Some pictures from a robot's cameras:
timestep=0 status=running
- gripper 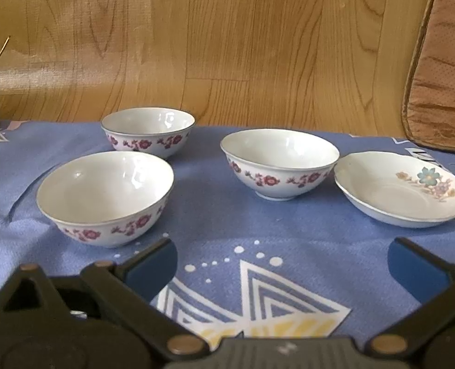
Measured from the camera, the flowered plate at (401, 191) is 26 cm away.
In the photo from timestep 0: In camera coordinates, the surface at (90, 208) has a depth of 22 cm.
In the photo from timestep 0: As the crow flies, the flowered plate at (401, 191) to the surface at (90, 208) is 24 cm.
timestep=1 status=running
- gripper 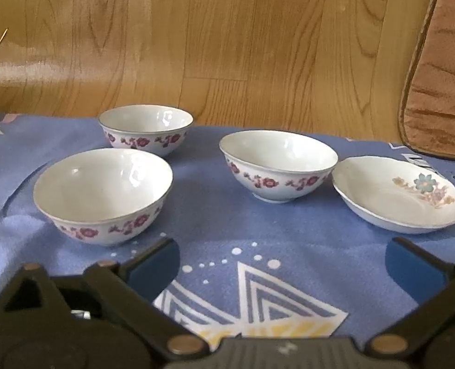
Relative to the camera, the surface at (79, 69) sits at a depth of 45 cm.
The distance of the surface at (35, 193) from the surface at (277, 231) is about 16 cm.
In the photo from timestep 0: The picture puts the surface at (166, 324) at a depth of 7 cm.
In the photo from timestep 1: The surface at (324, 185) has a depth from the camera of 28 cm.
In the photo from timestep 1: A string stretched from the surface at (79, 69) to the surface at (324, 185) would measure 38 cm.
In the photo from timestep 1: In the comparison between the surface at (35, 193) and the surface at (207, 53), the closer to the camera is the surface at (35, 193).
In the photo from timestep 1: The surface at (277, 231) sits 22 cm from the camera.
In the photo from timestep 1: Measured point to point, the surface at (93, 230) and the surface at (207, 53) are 33 cm apart.
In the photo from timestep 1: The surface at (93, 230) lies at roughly 17 cm from the camera.
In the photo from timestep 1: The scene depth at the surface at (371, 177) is 29 cm.
